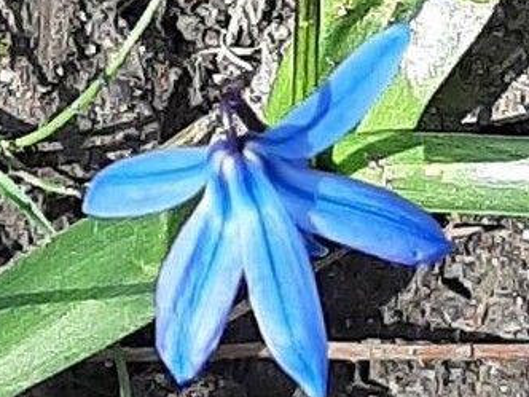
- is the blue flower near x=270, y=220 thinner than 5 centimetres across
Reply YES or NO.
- YES.
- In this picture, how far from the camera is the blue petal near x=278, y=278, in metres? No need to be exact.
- 0.23 metres.
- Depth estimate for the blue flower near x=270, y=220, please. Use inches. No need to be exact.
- 9 inches.
